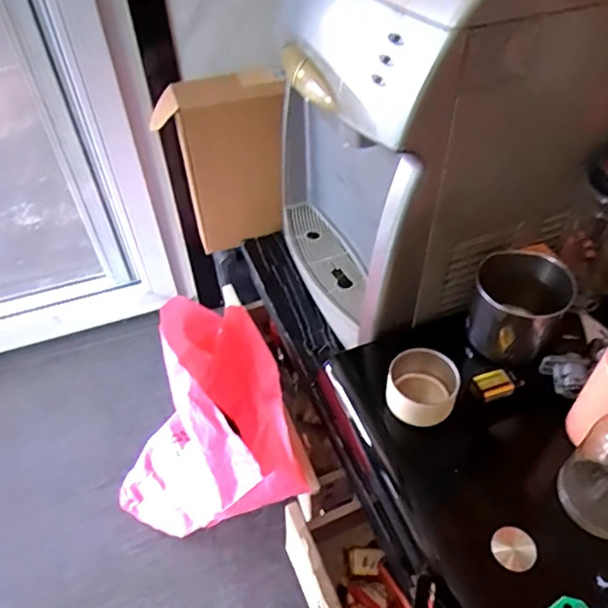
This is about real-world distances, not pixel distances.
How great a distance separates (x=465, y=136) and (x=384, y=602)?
545 millimetres

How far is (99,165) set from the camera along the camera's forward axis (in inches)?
35.05

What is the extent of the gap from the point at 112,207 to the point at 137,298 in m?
0.237

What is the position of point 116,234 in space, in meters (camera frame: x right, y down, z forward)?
(-0.382, -0.141, 1.074)

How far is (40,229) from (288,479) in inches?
53.51

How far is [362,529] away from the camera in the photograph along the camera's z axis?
706 millimetres

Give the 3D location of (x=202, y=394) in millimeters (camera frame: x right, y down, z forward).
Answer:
(-117, 104, 607)

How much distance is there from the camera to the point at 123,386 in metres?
1.103

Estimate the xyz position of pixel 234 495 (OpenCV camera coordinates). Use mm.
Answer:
(-78, 213, 588)

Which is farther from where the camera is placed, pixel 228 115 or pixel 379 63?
pixel 228 115

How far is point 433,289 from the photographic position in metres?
0.577

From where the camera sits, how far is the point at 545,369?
0.542m

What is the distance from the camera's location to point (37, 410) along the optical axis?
3.583 ft

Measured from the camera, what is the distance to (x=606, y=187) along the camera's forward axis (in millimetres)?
505

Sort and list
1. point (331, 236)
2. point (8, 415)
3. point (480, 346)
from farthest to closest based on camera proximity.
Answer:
point (8, 415) → point (331, 236) → point (480, 346)

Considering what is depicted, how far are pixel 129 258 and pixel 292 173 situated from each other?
20.26 inches

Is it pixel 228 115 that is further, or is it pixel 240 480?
pixel 228 115

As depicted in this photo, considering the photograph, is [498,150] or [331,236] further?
[331,236]

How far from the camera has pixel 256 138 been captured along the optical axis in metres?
0.865

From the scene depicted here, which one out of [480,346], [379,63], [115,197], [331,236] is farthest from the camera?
[115,197]

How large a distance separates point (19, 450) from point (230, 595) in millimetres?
517

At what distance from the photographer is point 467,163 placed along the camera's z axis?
47.2 centimetres

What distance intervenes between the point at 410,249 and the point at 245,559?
57.7 cm
